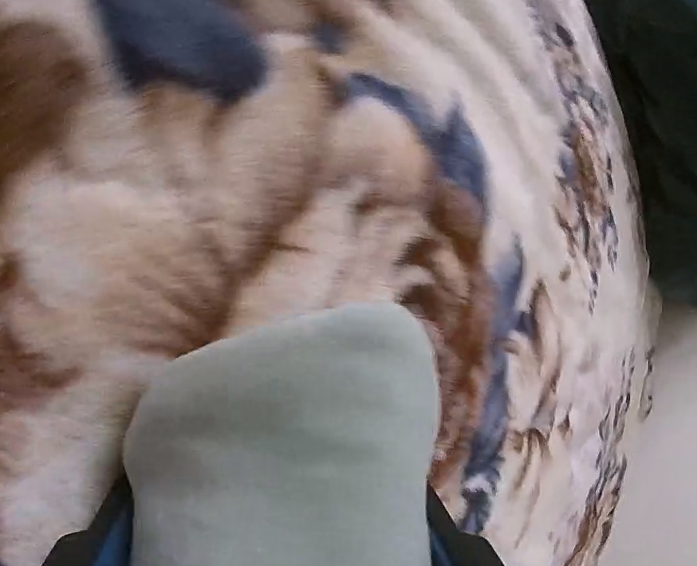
Pick the nearer of pixel (419, 106) and the spot @ (283, 502). spot @ (283, 502)
In terms of distance from the camera, by what margin does pixel (563, 319) exceed pixel (218, 446) (cm)? Round it. 19
If I drew a straight line from the spot @ (283, 502) to pixel (313, 33), how long would it be (cm)? Round it. 12
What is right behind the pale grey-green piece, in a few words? a patterned cream, brown and blue fabric
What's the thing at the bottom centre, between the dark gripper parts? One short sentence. It's a pale grey-green piece that looks like soft fabric.
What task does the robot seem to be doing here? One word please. Folding
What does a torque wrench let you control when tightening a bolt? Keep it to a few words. how much torque is applied
